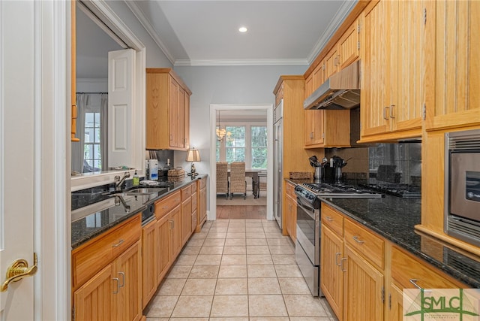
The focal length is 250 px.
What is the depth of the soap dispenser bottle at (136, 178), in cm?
276.2
